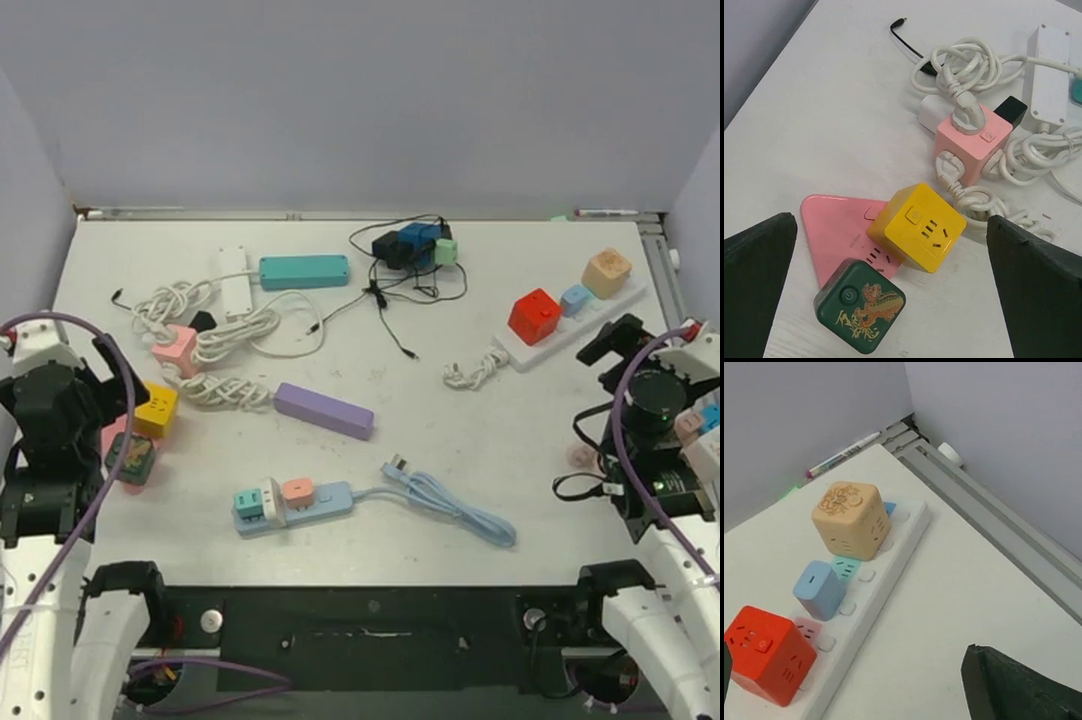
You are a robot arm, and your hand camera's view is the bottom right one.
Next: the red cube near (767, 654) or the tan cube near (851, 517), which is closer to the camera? red cube
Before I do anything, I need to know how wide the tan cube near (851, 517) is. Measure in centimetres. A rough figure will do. 8
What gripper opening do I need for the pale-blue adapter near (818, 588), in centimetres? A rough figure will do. 5
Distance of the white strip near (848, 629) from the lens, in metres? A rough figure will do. 0.42
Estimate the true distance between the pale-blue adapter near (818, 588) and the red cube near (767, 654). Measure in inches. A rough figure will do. 3
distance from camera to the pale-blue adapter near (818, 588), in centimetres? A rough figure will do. 40
